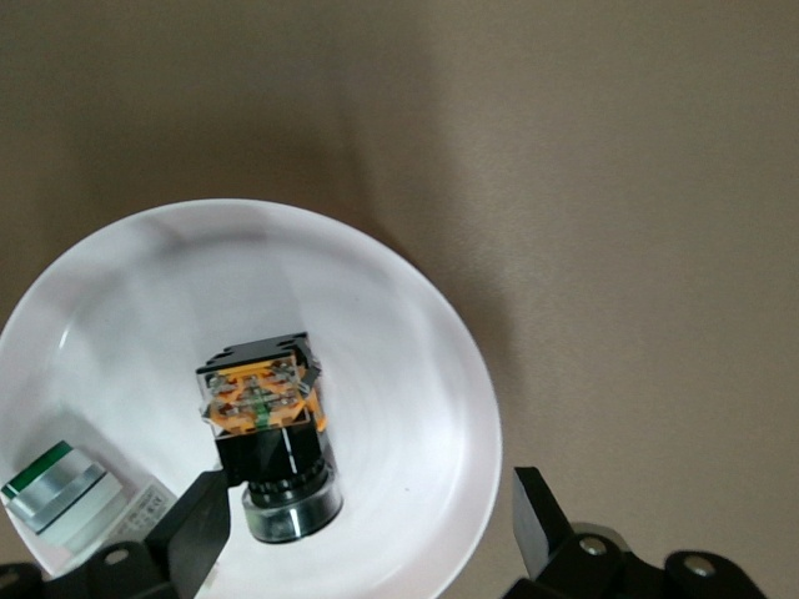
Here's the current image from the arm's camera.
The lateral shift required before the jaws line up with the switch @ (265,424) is 35 mm to the left.
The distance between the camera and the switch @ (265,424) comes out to 160 mm.
